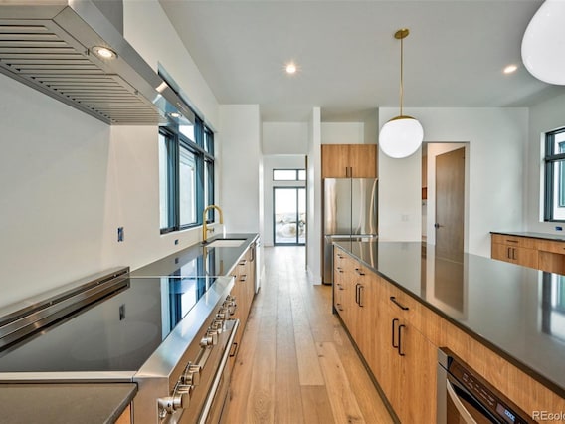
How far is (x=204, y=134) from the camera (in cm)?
397

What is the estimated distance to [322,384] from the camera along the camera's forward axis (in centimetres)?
201

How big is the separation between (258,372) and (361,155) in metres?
3.99

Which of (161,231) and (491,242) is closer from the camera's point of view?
(161,231)

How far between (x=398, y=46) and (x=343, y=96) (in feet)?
4.43

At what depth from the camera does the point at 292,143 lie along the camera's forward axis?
5695mm

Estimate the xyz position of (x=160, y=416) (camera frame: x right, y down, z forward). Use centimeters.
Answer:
(-29, 49, 63)

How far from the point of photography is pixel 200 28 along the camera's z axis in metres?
2.55

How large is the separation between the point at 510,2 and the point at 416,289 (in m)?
2.77

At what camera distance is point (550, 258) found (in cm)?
395

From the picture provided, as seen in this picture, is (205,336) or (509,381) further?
(205,336)

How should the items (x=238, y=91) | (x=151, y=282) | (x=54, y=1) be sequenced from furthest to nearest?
(x=238, y=91) > (x=151, y=282) > (x=54, y=1)

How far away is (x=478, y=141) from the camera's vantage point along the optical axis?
4855 mm

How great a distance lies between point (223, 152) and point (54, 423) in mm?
4378

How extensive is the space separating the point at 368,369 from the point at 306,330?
914 mm

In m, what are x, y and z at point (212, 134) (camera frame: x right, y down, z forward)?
(-1.18, -1.29, 4.40)

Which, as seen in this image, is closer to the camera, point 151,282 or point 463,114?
point 151,282

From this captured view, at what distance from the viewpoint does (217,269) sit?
176cm

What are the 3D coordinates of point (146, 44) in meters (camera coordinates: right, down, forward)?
(-1.02, -1.26, 1.96)

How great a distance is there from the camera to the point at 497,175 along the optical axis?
4.86 m

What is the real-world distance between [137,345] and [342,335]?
2.41 m

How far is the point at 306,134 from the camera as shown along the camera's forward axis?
5.63m

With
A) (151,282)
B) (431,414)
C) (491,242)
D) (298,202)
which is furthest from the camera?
(298,202)
